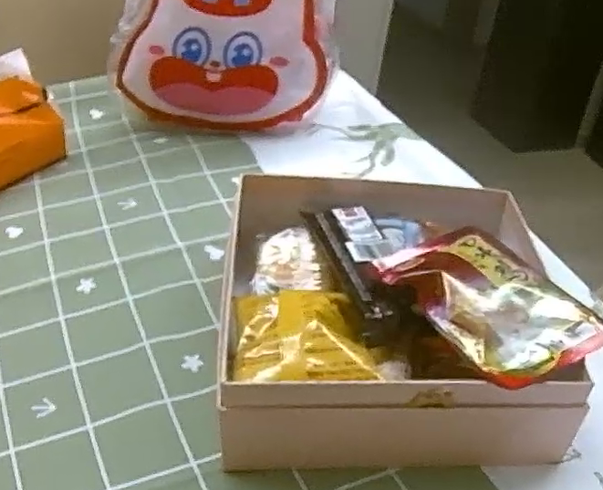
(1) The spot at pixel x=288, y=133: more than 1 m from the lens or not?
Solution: no
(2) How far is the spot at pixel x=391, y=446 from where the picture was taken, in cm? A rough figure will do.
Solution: 35 cm
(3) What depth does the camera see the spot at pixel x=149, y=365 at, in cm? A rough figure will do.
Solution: 42 cm
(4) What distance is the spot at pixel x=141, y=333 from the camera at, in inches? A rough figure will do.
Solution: 17 in
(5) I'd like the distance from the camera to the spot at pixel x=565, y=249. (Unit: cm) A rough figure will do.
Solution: 197 cm
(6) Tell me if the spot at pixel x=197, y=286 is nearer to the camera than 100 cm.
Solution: yes
